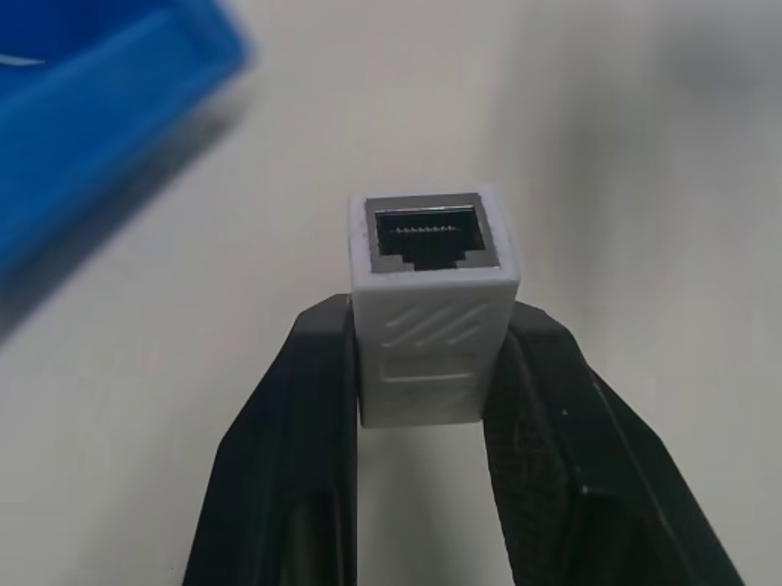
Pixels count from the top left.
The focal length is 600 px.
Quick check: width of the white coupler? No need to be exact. About 2 centimetres.
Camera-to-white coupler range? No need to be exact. Its depth is about 7 centimetres.
